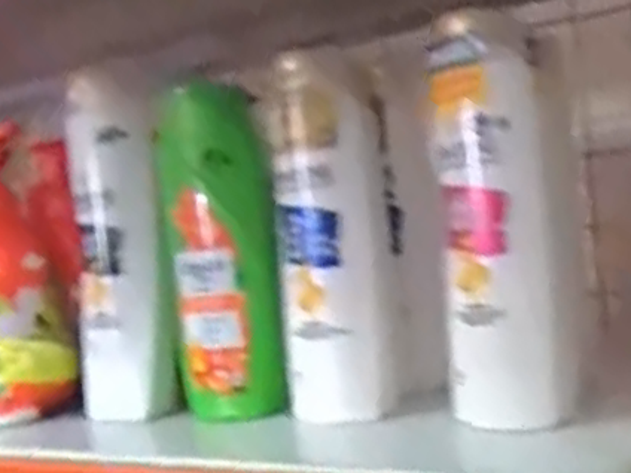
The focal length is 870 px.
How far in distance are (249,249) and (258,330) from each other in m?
0.040

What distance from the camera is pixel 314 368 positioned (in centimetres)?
41.1

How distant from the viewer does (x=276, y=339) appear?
433 millimetres

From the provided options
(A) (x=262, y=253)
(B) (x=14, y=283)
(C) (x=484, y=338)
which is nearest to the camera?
(C) (x=484, y=338)

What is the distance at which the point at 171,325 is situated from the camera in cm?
45.2

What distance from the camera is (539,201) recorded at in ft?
1.132

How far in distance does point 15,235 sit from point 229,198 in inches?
8.75

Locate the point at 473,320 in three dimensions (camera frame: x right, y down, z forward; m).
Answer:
(0.064, 0.034, 0.354)

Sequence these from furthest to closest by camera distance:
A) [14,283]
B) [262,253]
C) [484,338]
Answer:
[14,283] → [262,253] → [484,338]

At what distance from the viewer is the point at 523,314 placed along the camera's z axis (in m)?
0.347

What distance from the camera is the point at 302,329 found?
41.0 centimetres

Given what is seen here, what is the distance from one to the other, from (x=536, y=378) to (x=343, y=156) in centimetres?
13.1

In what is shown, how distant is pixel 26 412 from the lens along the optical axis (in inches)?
18.88

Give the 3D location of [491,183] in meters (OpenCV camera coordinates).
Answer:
(0.072, -0.021, 0.354)

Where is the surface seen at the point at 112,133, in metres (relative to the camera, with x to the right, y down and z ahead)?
(-0.103, -0.053, 0.447)

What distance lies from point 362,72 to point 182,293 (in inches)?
5.79

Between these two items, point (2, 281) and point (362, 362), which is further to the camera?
point (2, 281)

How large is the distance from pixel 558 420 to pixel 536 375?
0.77 inches

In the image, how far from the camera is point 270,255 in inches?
17.11

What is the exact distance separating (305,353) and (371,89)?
0.145 meters

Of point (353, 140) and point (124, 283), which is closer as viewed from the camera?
point (353, 140)

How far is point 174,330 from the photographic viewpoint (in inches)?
17.82
